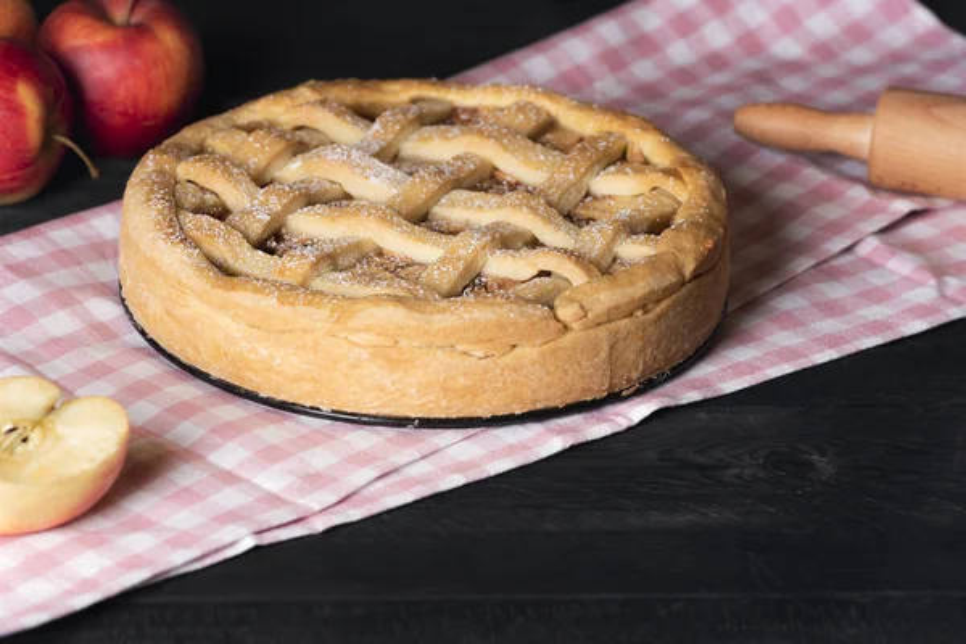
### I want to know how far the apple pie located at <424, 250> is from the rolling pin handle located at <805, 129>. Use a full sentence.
The distance separating the apple pie located at <424, 250> and the rolling pin handle located at <805, 129> is roughly 25.2cm.

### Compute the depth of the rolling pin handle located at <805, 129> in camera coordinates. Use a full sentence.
The rolling pin handle located at <805, 129> has a depth from the camera of 109.7cm.

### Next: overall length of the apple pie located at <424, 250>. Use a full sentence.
In real life, the apple pie located at <424, 250> is about 22.9cm long.

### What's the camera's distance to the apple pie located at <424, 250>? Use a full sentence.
Along the camera's viewing axis, the apple pie located at <424, 250> is 92.0cm out.

